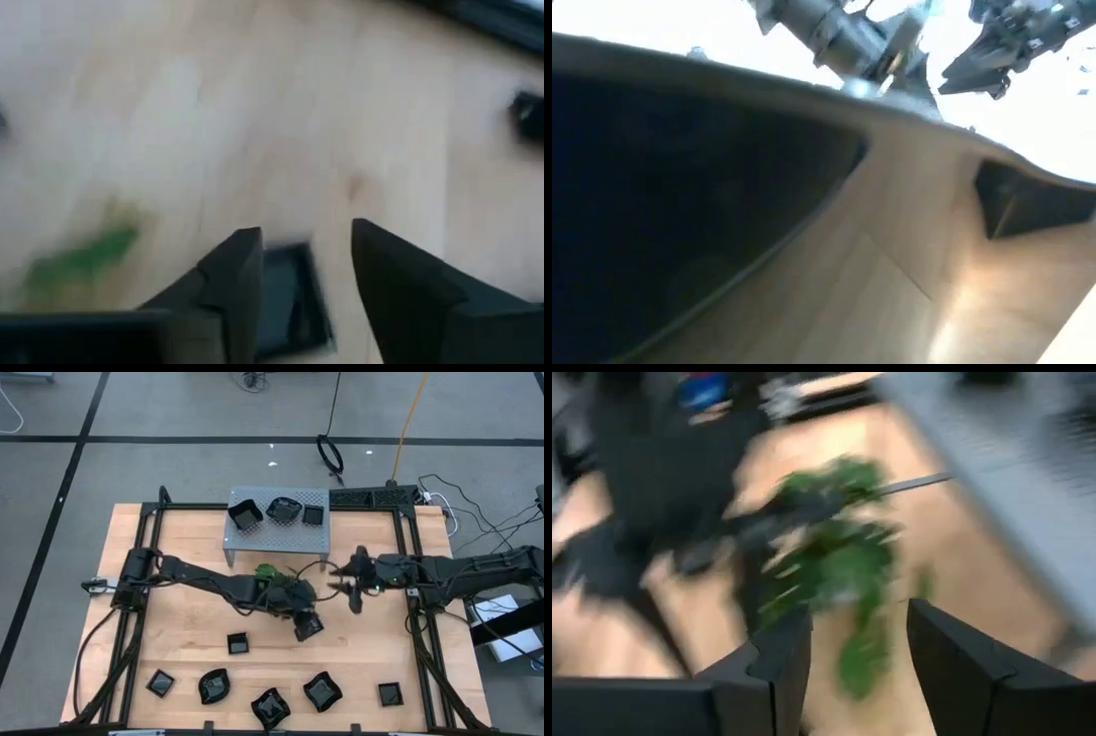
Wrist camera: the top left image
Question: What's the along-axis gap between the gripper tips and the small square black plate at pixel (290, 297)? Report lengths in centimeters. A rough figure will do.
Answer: 7

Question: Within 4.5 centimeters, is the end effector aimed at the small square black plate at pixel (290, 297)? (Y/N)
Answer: N

